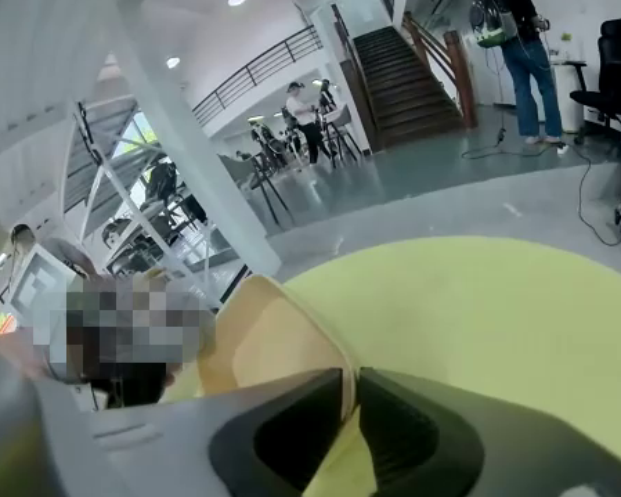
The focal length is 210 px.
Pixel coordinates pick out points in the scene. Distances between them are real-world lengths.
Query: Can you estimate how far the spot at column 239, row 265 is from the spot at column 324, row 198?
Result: It's about 3 ft.
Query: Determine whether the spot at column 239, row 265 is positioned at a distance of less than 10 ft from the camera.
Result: yes
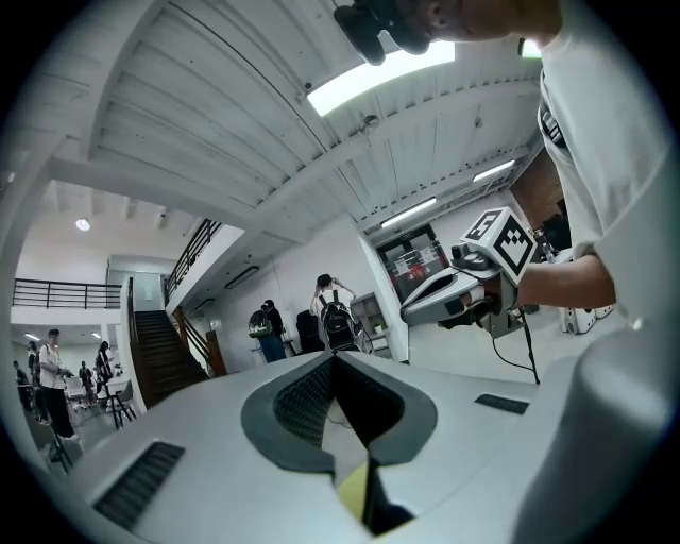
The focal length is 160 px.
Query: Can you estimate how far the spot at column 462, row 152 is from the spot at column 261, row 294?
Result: It's about 17 ft.
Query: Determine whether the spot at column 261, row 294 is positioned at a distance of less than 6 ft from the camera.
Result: no
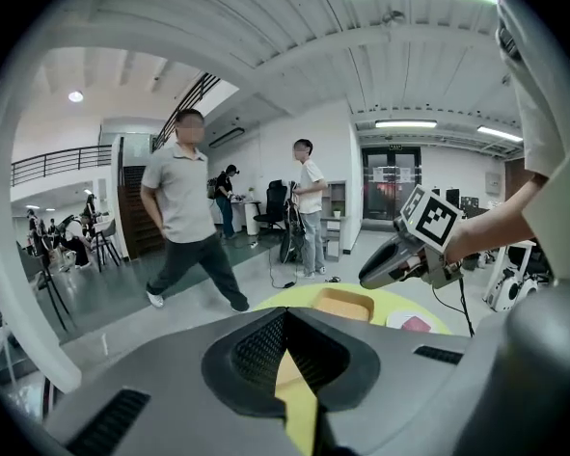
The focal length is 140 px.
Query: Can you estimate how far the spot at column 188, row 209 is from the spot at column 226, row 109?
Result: It's about 7 ft.
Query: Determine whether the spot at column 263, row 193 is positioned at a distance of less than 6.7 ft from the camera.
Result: no
